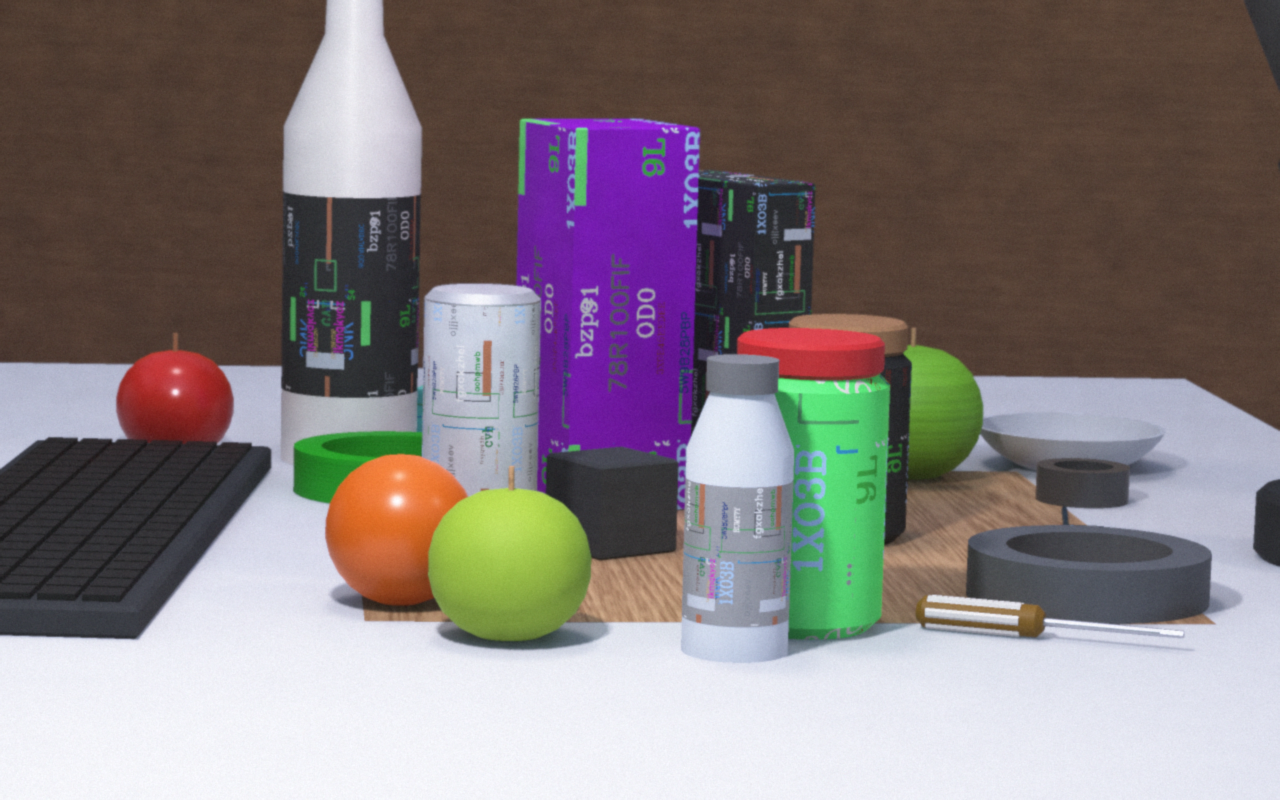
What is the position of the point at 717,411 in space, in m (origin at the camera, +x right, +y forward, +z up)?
(0.032, 1.366, -0.005)

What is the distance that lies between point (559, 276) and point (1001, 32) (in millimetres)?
2724

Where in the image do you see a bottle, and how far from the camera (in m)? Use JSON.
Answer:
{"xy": [738, 517], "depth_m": 1.361}

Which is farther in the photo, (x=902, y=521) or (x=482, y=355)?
(x=902, y=521)

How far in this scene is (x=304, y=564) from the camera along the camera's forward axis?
1.554 m

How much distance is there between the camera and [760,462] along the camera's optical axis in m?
1.359

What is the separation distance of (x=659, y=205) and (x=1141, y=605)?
0.363 m

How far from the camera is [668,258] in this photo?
169.8cm

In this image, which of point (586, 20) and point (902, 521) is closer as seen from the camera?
point (902, 521)

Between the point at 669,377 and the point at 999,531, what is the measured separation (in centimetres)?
23.1

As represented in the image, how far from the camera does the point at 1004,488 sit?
181.7 centimetres

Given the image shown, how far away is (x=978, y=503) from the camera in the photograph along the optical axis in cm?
176.7

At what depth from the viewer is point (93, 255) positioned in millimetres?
4646

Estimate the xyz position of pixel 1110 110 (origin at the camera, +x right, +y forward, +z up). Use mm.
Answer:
(614, 4317, 378)

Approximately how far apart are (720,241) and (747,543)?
0.419 metres

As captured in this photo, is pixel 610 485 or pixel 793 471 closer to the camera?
pixel 793 471

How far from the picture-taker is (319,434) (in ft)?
5.972

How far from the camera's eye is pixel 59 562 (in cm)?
145.6
